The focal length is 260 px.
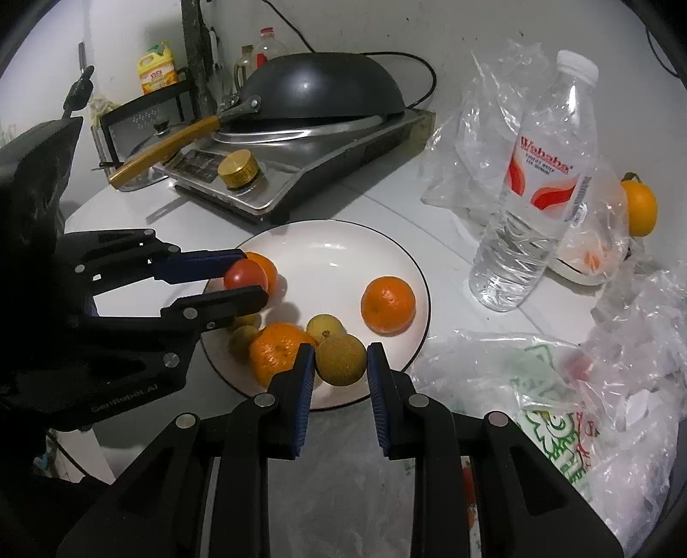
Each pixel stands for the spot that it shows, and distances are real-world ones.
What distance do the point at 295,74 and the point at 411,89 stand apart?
27.3 cm

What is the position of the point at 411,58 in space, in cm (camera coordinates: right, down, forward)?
(14.4, -44.6, 37.8)

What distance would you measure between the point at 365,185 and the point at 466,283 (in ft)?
0.670

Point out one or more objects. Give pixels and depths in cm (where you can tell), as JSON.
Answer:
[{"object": "water bottle", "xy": [537, 193]}, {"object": "orange", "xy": [640, 208]}, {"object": "brownish-yellow round fruit", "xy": [341, 359], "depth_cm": 11.1}, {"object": "black wok", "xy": [318, 92], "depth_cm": 29.6}]

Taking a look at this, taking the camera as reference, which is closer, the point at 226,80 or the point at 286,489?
the point at 286,489

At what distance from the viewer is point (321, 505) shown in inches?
4.62

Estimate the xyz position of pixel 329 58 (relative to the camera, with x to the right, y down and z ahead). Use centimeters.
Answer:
(-1.5, -33.3, 29.2)

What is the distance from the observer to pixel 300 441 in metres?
0.071

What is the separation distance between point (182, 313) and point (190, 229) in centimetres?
25.1

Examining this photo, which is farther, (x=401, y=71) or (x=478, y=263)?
(x=401, y=71)

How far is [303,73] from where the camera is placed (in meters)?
0.289

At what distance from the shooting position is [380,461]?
5.43 inches

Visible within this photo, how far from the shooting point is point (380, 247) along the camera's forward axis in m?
0.233

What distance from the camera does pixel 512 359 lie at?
152mm

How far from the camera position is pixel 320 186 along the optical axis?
315 millimetres

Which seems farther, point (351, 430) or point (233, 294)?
point (351, 430)

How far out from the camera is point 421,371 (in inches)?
6.97

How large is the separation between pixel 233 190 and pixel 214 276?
12.1 centimetres
